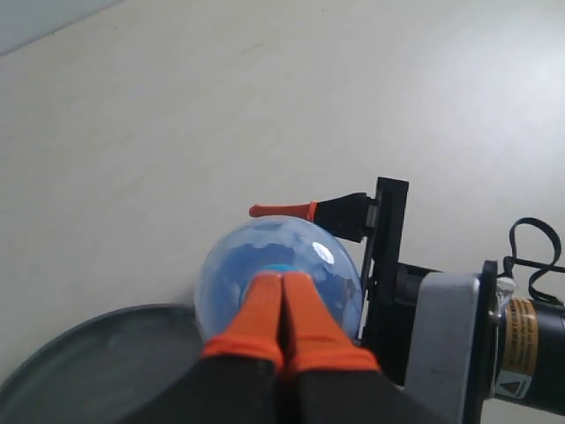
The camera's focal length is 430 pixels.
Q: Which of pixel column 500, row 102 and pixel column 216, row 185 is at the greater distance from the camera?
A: pixel column 500, row 102
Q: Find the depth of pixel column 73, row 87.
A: about 44.9 centimeters
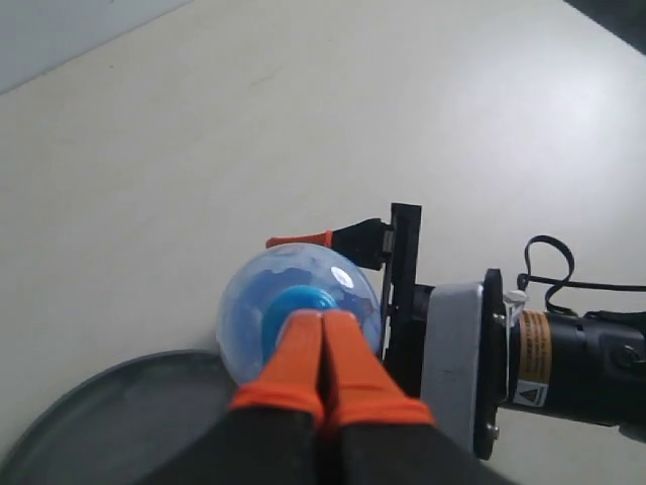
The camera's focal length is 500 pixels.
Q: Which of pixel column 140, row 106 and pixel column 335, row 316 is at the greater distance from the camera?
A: pixel column 140, row 106
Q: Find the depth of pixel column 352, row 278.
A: about 25.1 centimeters
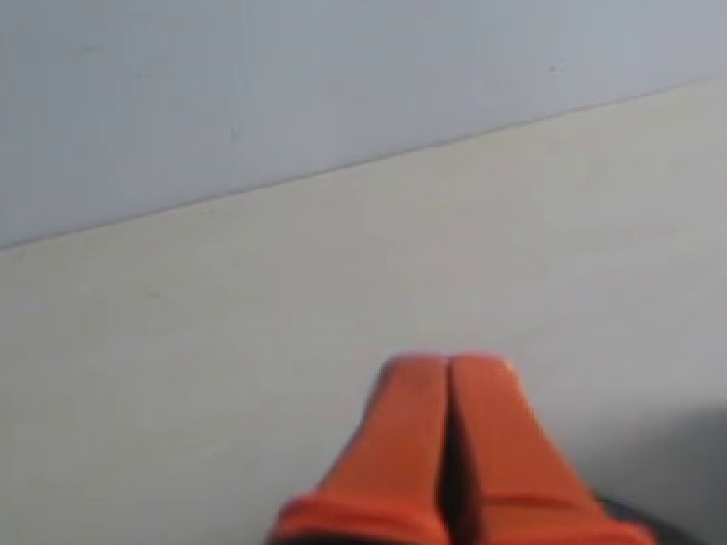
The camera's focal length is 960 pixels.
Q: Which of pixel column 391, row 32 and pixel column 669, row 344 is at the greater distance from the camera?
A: pixel column 391, row 32
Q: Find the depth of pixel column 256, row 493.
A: about 47.7 centimeters
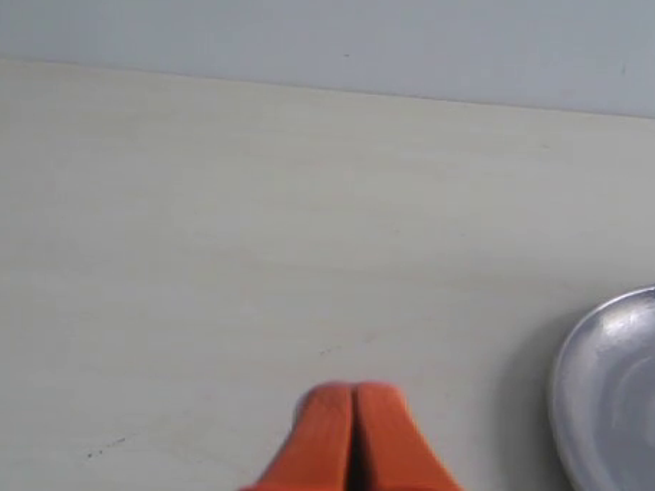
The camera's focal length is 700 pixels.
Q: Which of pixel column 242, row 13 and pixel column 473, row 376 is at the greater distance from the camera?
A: pixel column 242, row 13
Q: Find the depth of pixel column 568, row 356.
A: about 37.1 centimeters
